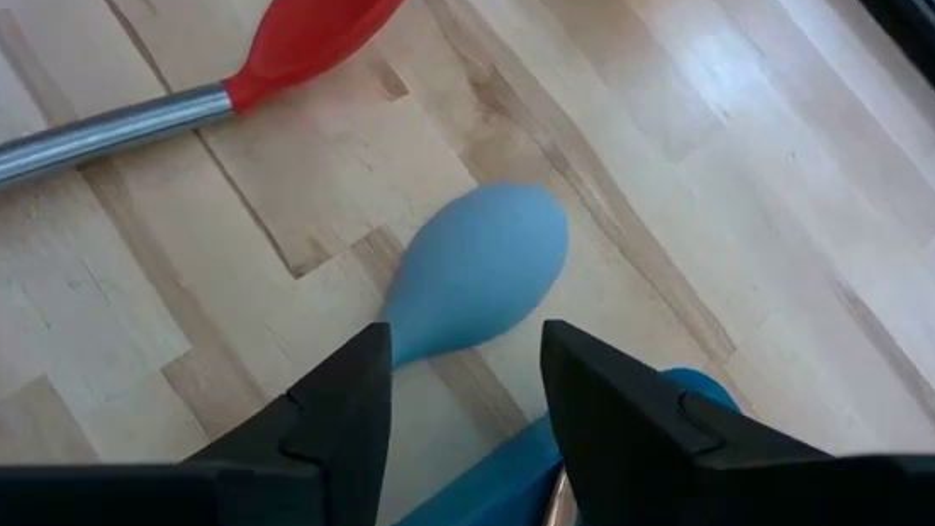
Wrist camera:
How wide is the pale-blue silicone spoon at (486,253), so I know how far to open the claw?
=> 5.6 cm.
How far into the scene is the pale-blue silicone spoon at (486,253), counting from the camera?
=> 22.3 cm.
